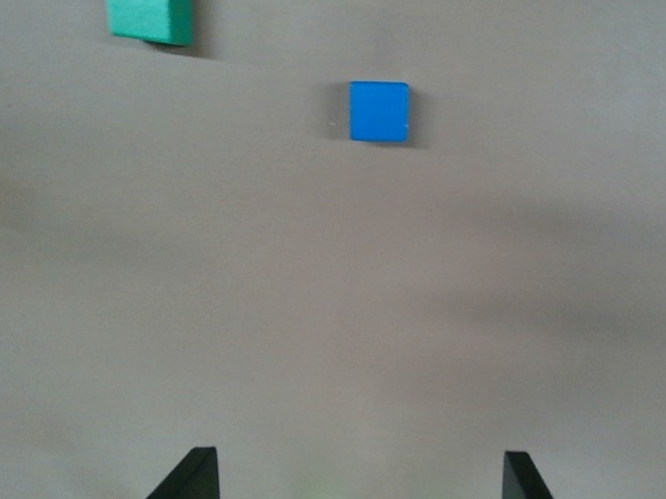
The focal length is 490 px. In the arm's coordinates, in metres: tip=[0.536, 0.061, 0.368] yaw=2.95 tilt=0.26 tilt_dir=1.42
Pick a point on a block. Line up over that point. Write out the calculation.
Block: at (146, 10)
Going straight down, the gripper lands at: (379, 211)
Gap right in the image ≈ -0.184 m
Gap up in the image ≈ 0.181 m
Image right, in the arm's axes = (cos(yaw), sin(yaw)) = (cos(2.95), sin(2.95)) = (-0.982, 0.190)
Image up, in the arm's axes = (-sin(yaw), cos(yaw)) = (-0.190, -0.982)
Move = gap right · image right + gap up · image up = -0.184 · (-0.982, 0.190) + 0.181 · (-0.190, -0.982) = (0.146, -0.213) m
Goal = tip + move = (0.536, 0.061) + (0.146, -0.213) = (0.682, -0.152) m
Distance to move = √(0.146² + (-0.213)²) = 0.258 m
Already lined up (within 0.02 m)? 0.258 ≥ 0.02, so no
